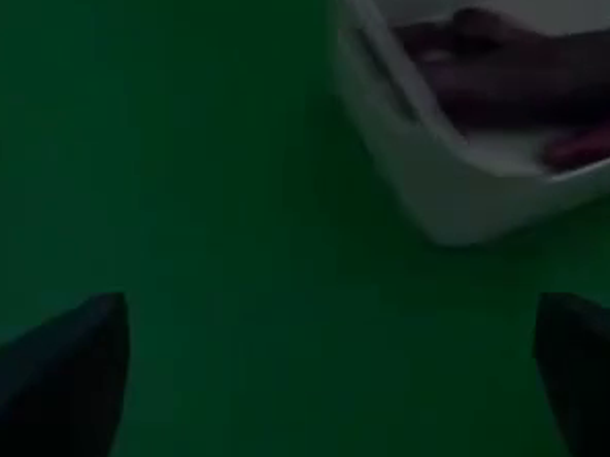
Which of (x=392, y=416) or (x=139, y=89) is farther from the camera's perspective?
(x=139, y=89)

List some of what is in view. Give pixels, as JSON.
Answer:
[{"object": "eggplant basket", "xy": [602, 17]}]

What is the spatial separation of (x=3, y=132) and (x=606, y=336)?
28.7 cm

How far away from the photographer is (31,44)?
13.00 inches

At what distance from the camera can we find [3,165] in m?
0.298

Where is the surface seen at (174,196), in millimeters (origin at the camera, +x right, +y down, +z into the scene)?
(-58, -14, 296)

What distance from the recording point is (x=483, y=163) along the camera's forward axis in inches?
8.77

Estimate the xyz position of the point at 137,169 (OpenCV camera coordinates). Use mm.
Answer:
(-77, -27, 302)

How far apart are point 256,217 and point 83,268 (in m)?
0.077

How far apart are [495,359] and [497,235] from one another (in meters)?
0.054

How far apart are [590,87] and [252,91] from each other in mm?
154

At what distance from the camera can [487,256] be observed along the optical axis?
29.3 cm

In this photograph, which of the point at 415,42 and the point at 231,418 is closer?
the point at 231,418

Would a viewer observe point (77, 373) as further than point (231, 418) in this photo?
No

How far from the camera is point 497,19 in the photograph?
323 millimetres

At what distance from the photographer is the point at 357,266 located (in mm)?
287

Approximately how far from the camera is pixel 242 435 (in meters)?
0.253

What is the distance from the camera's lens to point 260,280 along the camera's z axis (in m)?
0.282
